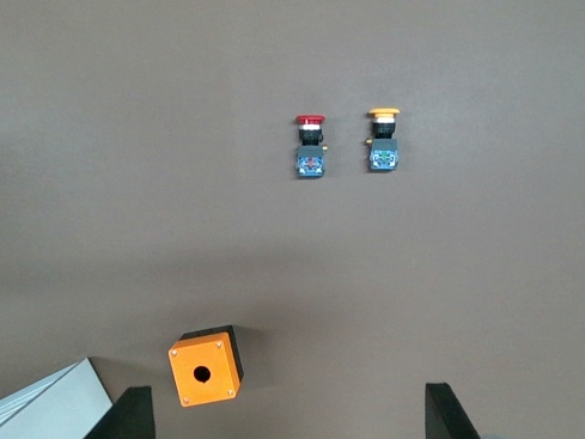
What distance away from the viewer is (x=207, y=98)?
615 millimetres

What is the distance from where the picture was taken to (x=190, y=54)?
0.611m

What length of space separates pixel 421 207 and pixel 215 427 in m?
0.423

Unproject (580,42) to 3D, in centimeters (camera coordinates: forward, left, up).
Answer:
(57.2, -37.1, 22.8)

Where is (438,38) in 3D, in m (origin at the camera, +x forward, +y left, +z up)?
(0.585, -0.188, 0.232)

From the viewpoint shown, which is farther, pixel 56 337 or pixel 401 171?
pixel 56 337

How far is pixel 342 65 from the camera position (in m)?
0.597

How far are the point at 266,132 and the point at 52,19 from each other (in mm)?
314

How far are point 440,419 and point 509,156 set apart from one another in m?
0.545

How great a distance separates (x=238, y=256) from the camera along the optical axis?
63.3 cm

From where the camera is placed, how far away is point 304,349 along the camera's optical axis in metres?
0.640

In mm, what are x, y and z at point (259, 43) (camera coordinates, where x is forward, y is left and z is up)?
(603, 43, 227)

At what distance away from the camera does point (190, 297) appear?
2.110 ft

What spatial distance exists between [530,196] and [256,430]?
1.632 ft

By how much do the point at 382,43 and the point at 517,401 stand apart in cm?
52.3

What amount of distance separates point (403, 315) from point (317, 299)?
0.120 meters

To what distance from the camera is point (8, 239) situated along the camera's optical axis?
25.70 inches

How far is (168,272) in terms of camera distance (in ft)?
2.106

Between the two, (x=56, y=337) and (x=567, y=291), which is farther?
(x=56, y=337)

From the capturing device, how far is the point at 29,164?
2.102 ft
